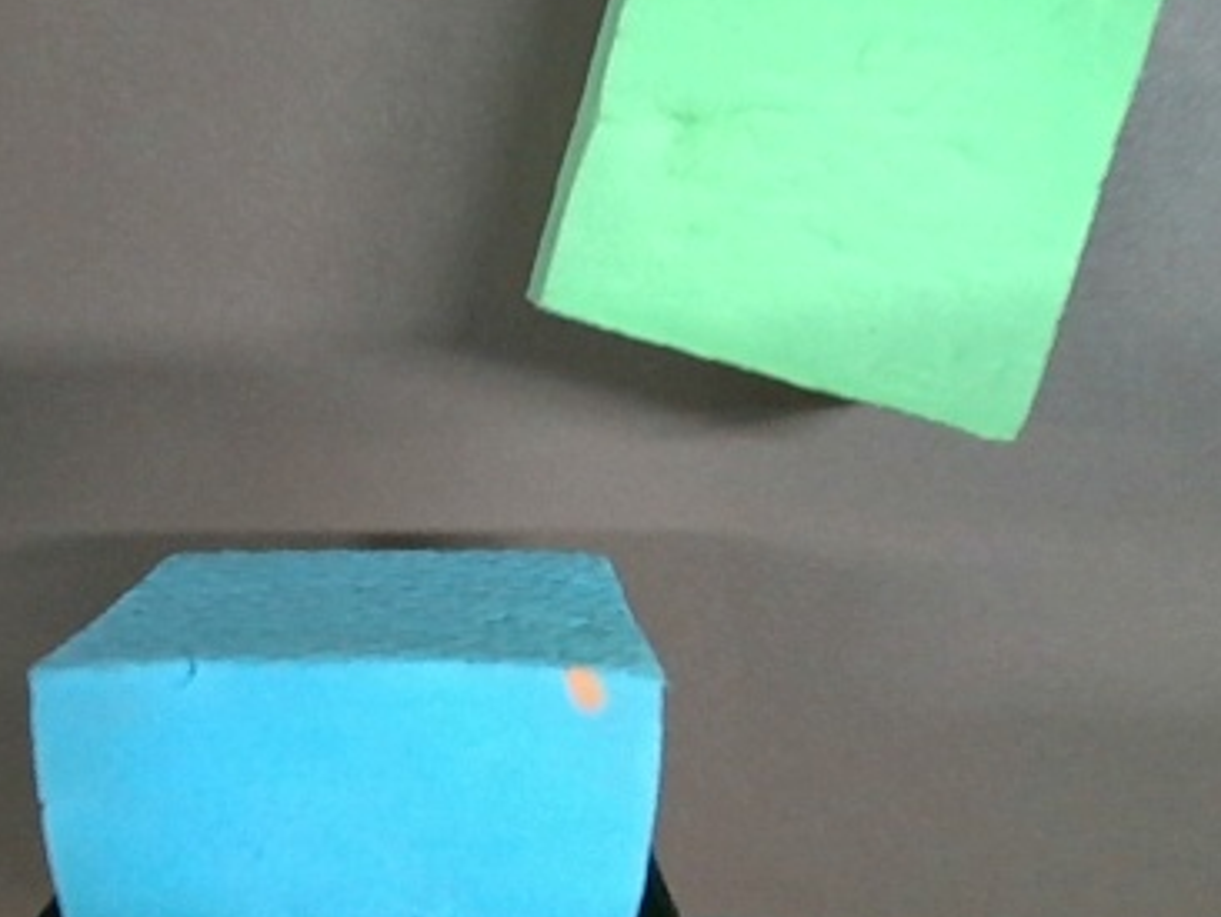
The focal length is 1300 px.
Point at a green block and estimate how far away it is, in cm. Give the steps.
Location: (865, 75)
Opposite edges: (594, 57), (1094, 202)
Size in the image = sqrt((1094 - 594)^2 + (202 - 57)^2) = 521 px
Actual size: about 6.1 cm
Depth = focal length * actual size / size in the image = 1300 * 6.1 / 521 = 15.2 cm
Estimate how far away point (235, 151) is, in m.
0.210
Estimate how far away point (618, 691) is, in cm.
11.3
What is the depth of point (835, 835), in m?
0.219
